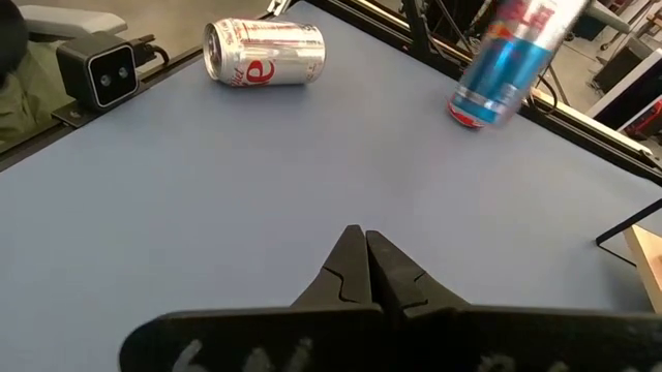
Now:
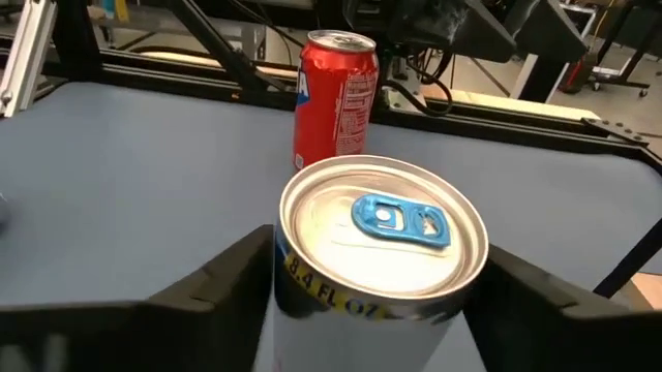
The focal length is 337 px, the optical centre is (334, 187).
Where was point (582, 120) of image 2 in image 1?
[640, 151]
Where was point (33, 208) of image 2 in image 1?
[315, 81]
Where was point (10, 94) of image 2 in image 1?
[280, 1]
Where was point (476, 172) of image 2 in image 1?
[555, 156]
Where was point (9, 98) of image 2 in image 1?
[279, 3]
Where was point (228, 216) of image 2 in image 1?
[415, 124]
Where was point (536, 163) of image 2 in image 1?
[596, 167]
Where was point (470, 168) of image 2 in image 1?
[552, 153]
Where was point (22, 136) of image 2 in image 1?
hidden
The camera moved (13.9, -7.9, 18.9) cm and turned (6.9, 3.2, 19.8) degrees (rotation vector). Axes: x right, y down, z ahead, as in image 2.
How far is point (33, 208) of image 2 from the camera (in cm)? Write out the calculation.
In image 1: (315, 81)
Lens distortion: small
With the camera's turn undone = (315, 81) rotated by (-6.9, -3.2, -19.8) degrees = (270, 138)
Parallax in x = 270 - 33 = 237 px
Pixels from centre = 270 - 334 = -64 px
Depth = (focal length × move right - pixels from centre × move ahead) / parallax = (337 × 13.9 - (-64) × 18.9) / 237 = (4684.3 - (-1209.6)) / 237 = 5893.9 / 237 = 24.9 cm
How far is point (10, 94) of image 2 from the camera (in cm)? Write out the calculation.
In image 1: (280, 1)
Lens distortion: small
With the camera's turn undone = (280, 1) rotated by (-6.9, -3.2, -19.8) degrees = (213, 78)
Parallax in x = 213 - 10 = 203 px
Pixels from centre = 213 - 334 = -121 px
Depth = (focal length × move right - pixels from centre × move ahead) / parallax = (337 × 13.9 - (-121) × 18.9) / 203 = (4684.3 - (-2286.9)) / 203 = 6971.2 / 203 = 34.3 cm
